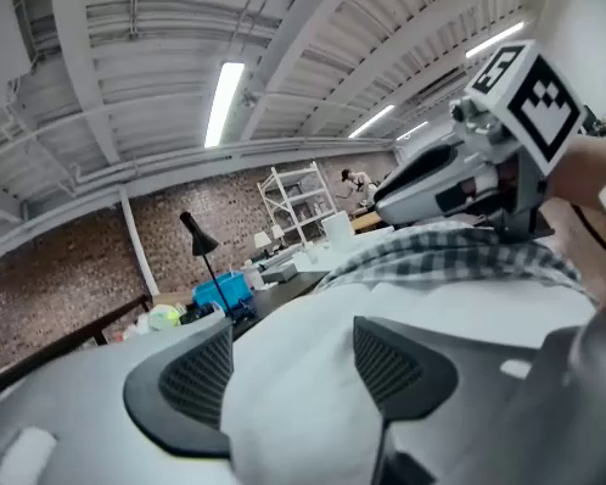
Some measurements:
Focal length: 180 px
Operator: What's nearer the camera in this picture, pixel <331, 102> or pixel <151, 180>?
Robot: Pixel <151, 180>
Operator: How much distance separates the camera from pixel <351, 205>?
Robot: About 426 cm
Operator: the camera and pixel <164, 135> more than 90 cm apart?
Robot: Yes
Operator: Estimate, in the real 3D scene, the distance from pixel <151, 180> to pixel <133, 206>.
Robot: About 46 cm
Operator: Based on this photo, what's the distance between pixel <270, 262> and pixel <281, 238>?
Robot: About 94 cm
Operator: For this image, determine the depth of pixel <133, 206>.
Robot: About 198 cm
